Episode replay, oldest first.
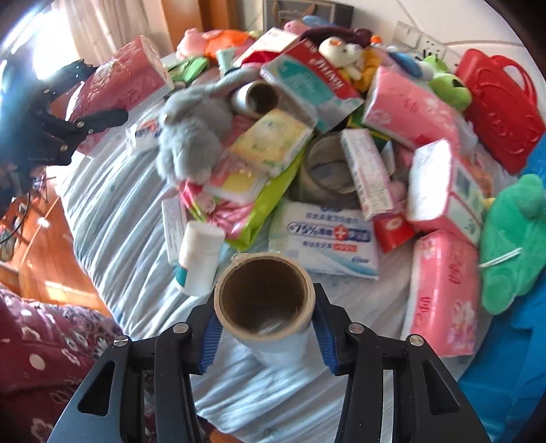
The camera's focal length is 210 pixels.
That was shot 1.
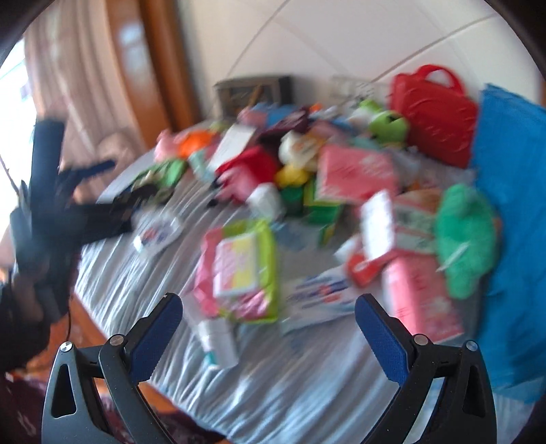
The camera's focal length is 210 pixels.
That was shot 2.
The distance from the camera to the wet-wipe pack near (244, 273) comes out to 26.6 cm.
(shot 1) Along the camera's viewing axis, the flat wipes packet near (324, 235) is 18.9 cm out.
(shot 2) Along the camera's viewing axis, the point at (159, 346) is 7.8 cm out.
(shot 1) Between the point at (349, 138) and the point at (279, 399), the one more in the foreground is the point at (279, 399).
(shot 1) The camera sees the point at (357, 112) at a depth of 21.1 cm.
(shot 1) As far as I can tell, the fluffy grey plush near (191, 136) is 17.7 cm from the camera.
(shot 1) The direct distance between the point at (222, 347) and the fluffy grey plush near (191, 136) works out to 19.9 cm.
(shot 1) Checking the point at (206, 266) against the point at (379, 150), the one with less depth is the point at (206, 266).
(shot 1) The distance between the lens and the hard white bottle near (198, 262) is 15.9 cm.
